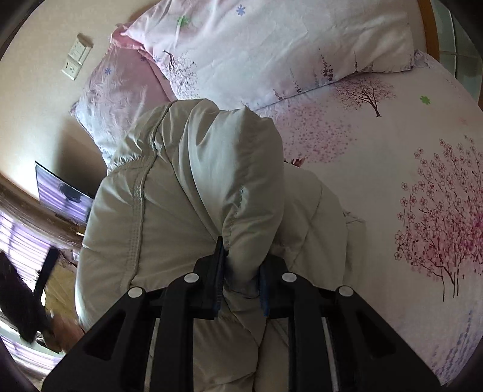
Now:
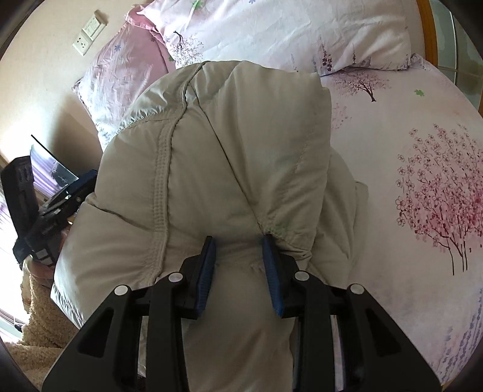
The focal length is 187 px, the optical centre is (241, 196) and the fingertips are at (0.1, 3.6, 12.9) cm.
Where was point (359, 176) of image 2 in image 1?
[360, 210]
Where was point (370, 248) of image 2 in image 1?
[365, 283]
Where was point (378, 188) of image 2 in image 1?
[378, 224]
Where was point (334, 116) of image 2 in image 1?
[339, 138]
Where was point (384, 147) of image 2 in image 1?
[388, 175]
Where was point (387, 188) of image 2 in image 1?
[387, 222]
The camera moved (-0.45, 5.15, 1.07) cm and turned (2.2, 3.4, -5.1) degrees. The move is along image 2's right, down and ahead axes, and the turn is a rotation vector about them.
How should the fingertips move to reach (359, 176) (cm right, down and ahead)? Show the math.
In image 1: (360, 210)
Lens distortion: too large to triangulate
Depth by eye ≈ 15.8 cm
Right of the camera ≈ 11.8 cm
Down from the camera ≈ -2.0 cm
Offset = (right, down, depth) - fingertips = (11.8, -2.0, 15.8) - (0.1, 3.6, 12.9) = (11.7, -5.6, 2.9) cm
Is that point where the fingertips would close? no
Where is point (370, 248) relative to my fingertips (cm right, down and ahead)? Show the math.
In image 1: (365, 283)
Lens distortion: too large to triangulate
Depth by eye ≈ 12.1 cm
Right of the camera ≈ 10.6 cm
Down from the camera ≈ 4.3 cm
Offset = (right, down, depth) - fingertips = (10.6, 4.3, 12.1) - (0.1, 3.6, 12.9) = (10.5, 0.7, -0.8) cm
Is that point where the fingertips would close? no
